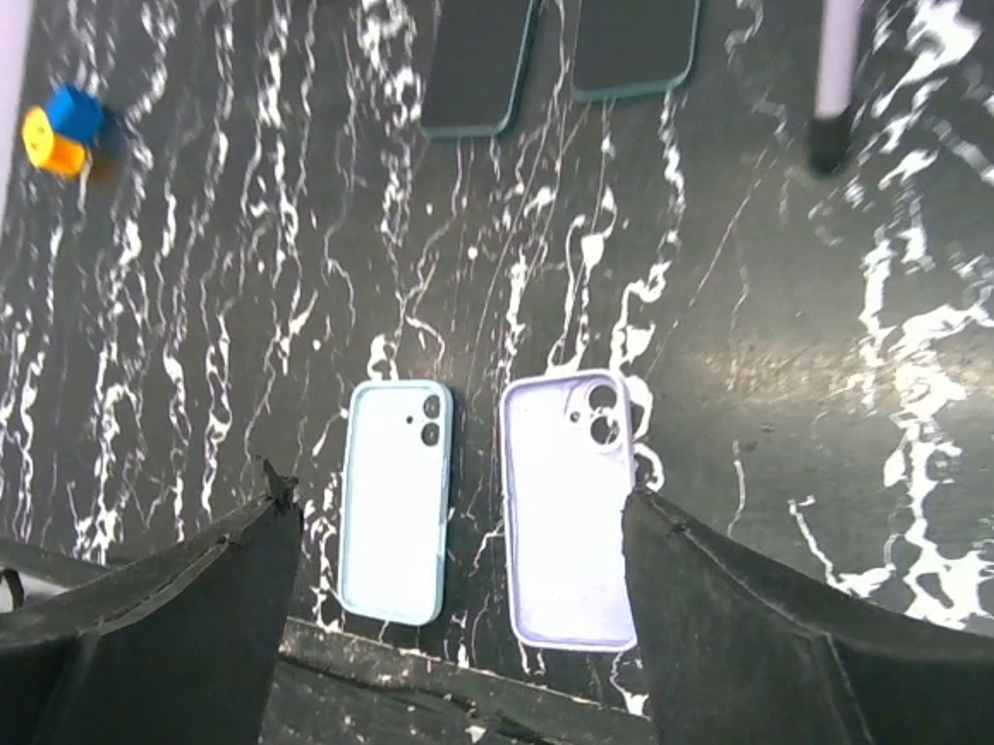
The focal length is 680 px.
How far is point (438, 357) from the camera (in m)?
0.436
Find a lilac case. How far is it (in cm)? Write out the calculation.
Position in the image: (565, 479)
Edges: (563, 377), (578, 649)
Apparent size = √((578 - 563)² + (649 - 377)²) = 272 px
True size ≈ 15.2 cm
Distance = focal length × true size / apparent size = 680 × 15.2 / 272 = 38.0 cm
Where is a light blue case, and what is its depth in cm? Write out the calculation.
Position in the image: (393, 476)
Edges: (388, 620), (401, 382)
Apparent size = √((401 - 388)² + (620 - 382)²) = 238 px
True size ≈ 15.4 cm
Distance = focal length × true size / apparent size = 680 × 15.4 / 238 = 44.0 cm
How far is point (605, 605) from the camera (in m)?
0.364
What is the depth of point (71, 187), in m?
0.668
